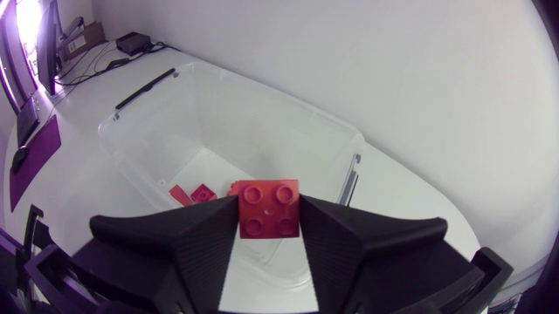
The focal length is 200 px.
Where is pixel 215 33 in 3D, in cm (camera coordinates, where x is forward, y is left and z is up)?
(53.3, 17.7, 35.6)

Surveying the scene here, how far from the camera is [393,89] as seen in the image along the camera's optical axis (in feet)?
1.163

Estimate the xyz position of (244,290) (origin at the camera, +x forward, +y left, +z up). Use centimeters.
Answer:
(23.8, 4.1, -21.3)

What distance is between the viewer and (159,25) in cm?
65.5

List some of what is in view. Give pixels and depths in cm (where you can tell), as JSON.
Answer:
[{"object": "red brick", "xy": [270, 208], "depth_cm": 12.6}, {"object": "clear container", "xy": [288, 118]}]

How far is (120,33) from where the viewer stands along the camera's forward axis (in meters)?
0.934

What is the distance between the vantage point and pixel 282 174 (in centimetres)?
32.3

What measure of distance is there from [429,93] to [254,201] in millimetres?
406

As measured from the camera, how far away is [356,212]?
0.081 m

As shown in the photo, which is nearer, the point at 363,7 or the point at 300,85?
the point at 363,7

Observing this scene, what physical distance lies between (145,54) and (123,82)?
221mm

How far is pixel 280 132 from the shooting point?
0.891ft

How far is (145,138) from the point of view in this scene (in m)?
0.252

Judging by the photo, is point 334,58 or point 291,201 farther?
point 334,58

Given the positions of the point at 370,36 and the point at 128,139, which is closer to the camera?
the point at 128,139

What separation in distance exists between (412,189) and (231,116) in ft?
1.431

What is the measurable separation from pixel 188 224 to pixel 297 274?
0.325ft

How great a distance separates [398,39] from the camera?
0.922ft
